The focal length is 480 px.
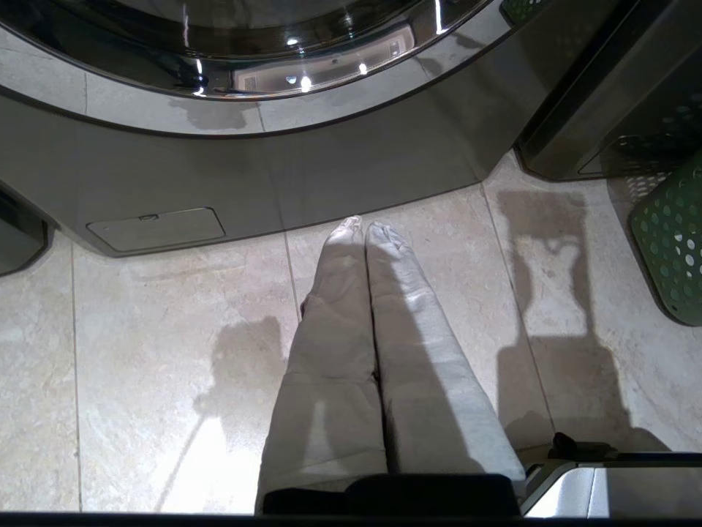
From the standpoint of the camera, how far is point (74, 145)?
425 mm

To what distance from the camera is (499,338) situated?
73.1 cm

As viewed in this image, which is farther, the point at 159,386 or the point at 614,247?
the point at 614,247

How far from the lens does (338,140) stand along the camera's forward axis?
52.4 cm

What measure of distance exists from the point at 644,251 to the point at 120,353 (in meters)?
0.801

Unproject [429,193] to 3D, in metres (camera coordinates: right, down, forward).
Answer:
(0.120, -0.108, 0.755)

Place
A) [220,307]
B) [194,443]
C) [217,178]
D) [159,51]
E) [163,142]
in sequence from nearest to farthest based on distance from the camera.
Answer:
[159,51]
[163,142]
[217,178]
[194,443]
[220,307]

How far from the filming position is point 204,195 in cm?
57.2

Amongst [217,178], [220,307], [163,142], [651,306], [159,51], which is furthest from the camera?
[651,306]

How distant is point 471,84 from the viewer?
49.6cm

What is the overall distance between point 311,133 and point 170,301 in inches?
14.37

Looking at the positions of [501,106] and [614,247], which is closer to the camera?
[501,106]

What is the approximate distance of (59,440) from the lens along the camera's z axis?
643 millimetres

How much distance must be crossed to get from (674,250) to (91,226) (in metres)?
0.790

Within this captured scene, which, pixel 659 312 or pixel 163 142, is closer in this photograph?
pixel 163 142

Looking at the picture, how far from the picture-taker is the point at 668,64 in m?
0.547

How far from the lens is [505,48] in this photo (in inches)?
17.89

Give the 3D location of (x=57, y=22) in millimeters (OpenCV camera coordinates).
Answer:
(-194, -159, 306)

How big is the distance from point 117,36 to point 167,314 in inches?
17.86

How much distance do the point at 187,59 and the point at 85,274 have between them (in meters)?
0.472

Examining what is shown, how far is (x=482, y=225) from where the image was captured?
78.3 cm

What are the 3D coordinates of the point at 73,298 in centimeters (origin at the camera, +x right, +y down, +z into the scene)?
(-41.7, 5.3, 69.7)

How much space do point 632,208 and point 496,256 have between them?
249mm
